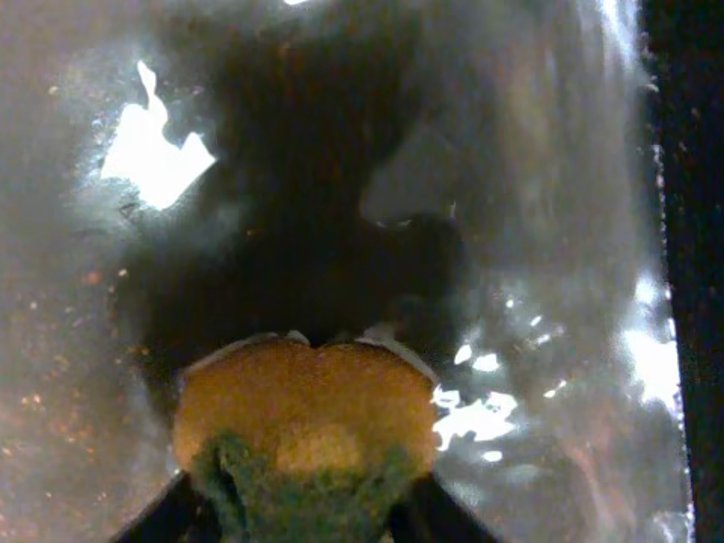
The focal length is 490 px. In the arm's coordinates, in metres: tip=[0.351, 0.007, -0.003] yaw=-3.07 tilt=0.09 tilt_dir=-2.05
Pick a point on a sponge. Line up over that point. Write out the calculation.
Sponge: pixel (287, 406)
Where the gripper would land: (305, 448)
Offset right in the picture ≈ -0.004 m
Offset up in the picture ≈ 0.017 m
Picture right, in the arm's axes = (cos(yaw), sin(yaw)) = (cos(-3.07), sin(-3.07)) = (-0.997, -0.072)
Picture up, in the arm's axes = (-sin(yaw), cos(yaw)) = (0.072, -0.997)
Move = offset right · picture right + offset up · picture up = -0.004 · (-0.997, -0.072) + 0.017 · (0.072, -0.997) = (0.005, -0.017) m
Target = tip + move = (0.351, 0.007) + (0.005, -0.017) = (0.356, -0.010) m
Length of the move = √(0.005² + (-0.017)²) = 0.018 m
Lined up to begin with (within 0.02 m)? 0.018 < 0.02, so yes
